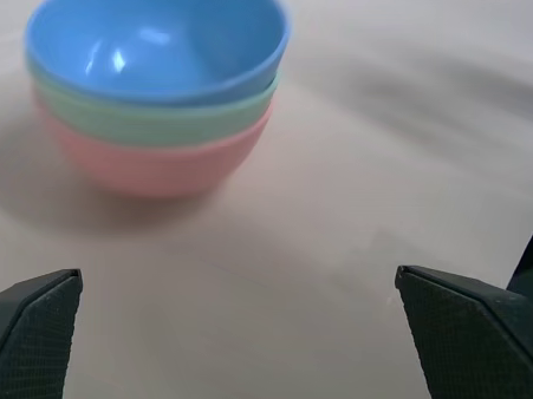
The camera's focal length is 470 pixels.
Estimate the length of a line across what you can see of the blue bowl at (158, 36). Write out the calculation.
True span ≈ 13.1 cm
Endpoints: (26, 36), (287, 36)
Apparent span = 287 - 26 = 261 px
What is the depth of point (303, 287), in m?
0.228
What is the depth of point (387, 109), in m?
0.347
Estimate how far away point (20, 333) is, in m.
0.071
